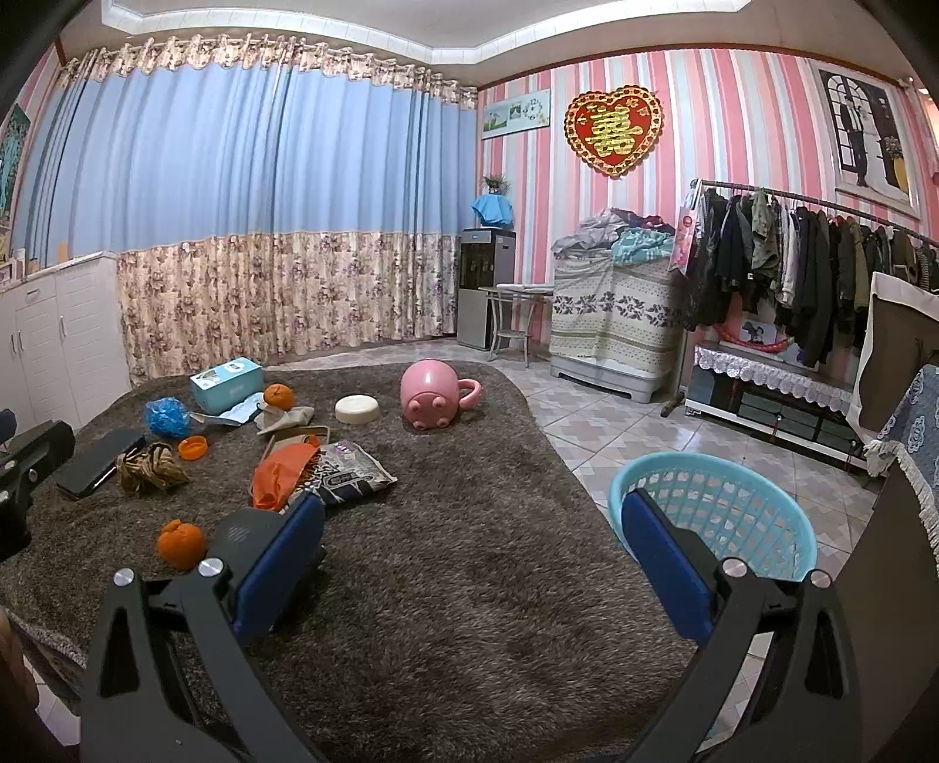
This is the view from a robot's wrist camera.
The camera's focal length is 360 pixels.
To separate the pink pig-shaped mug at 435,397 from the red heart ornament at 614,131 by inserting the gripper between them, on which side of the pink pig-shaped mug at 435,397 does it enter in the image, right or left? Right
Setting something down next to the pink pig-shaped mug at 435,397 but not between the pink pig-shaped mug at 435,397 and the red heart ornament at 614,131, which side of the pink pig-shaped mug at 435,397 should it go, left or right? Left
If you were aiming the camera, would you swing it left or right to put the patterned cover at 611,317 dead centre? Right
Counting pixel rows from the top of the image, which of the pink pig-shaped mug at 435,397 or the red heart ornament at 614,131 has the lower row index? The red heart ornament
